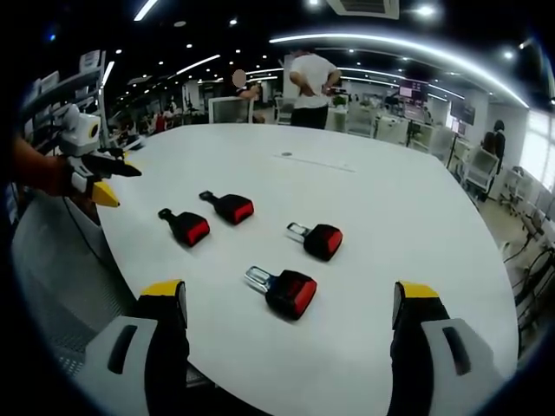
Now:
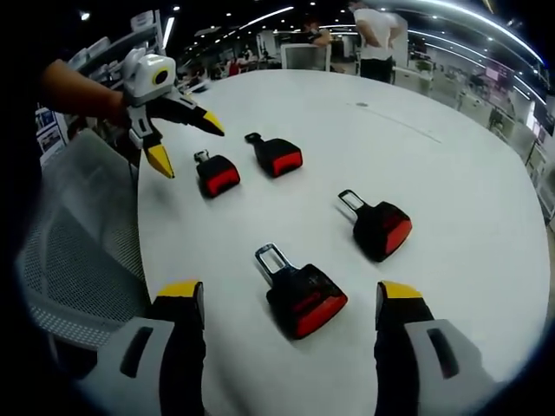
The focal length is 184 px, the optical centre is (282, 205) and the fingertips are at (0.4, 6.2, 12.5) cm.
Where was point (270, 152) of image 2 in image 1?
[227, 206]
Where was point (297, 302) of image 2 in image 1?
[287, 291]
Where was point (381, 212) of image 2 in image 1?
[319, 230]
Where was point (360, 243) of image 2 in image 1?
[311, 253]
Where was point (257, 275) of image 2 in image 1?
[249, 289]
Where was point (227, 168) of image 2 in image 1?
[199, 221]
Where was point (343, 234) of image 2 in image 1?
[297, 250]
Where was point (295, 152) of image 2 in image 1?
[248, 203]
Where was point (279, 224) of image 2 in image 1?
[252, 254]
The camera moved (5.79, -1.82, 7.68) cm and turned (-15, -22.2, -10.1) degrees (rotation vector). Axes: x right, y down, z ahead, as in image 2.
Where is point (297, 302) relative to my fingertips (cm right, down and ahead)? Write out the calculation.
Match in image 1: (287, 291)
Lens distortion: small
With the camera's turn undone = (287, 291) rotated by (15, 22.2, 10.1) degrees = (348, 247)
Shift in y = 247 - 302 = -55 px
Pixels from centre = 247 - 205 = 42 px
Depth = (focal length × move down - pixels from centre × move ahead) / shift = (184 × (-1.82) - 42 × 7.68) / (-55) = (-334.88 - 322.56) / (-55) = -657.44 / (-55) = 12.0 cm
Right of the camera ≈ 1.0 cm
Down from the camera ≈ 7.1 cm
From the fingertips = (right, down, depth) - fingertips = (1.0, 7.1, 12.0) - (0.4, 6.2, 12.5) = (0.6, 0.9, -0.5) cm
Between the fingers? yes
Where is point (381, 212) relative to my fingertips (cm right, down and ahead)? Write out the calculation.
Match in image 1: (319, 230)
Lens distortion: too large to triangulate
Depth by eye ≈ 15.7 cm
Right of the camera ≈ 9.3 cm
Down from the camera ≈ 0.7 cm
From the fingertips = (right, down, depth) - fingertips = (9.3, 0.7, 15.7) - (0.4, 6.2, 12.5) = (8.9, -5.5, 3.2) cm
Between the fingers? no
